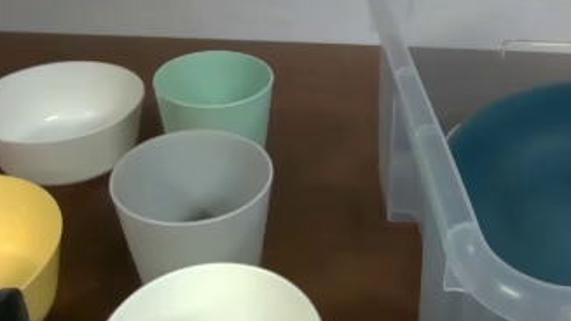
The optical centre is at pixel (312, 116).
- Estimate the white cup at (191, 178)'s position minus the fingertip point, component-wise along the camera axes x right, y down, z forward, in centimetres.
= (-6.5, 0.1, 21.7)
